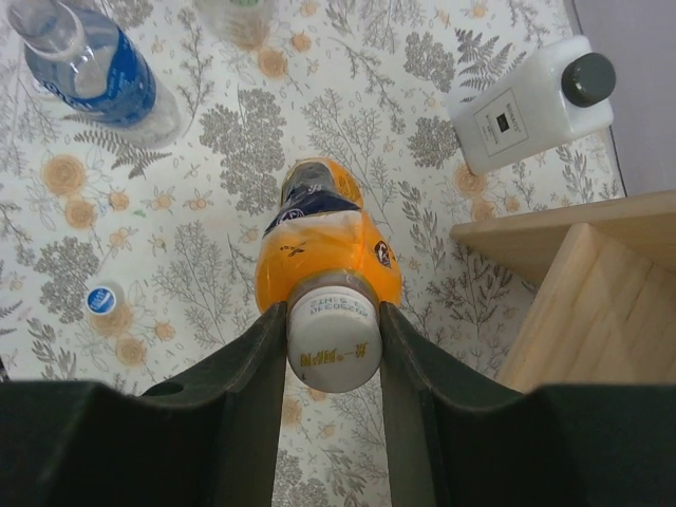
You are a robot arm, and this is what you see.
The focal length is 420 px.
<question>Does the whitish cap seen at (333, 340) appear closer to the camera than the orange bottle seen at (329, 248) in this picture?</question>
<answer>Yes.</answer>
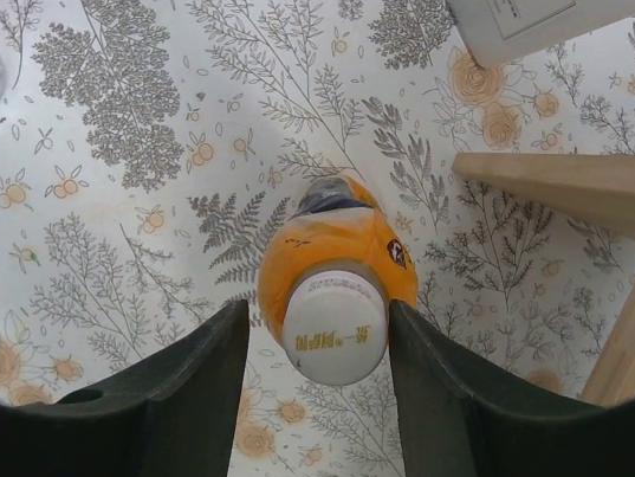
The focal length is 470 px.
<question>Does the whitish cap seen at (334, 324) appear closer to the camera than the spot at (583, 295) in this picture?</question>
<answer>Yes.</answer>
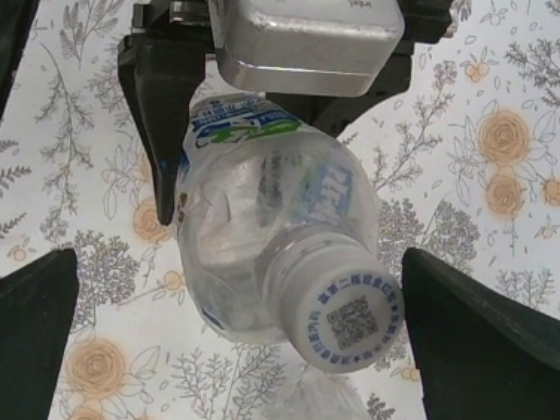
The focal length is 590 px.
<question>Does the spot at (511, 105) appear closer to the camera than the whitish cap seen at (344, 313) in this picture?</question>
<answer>No.</answer>
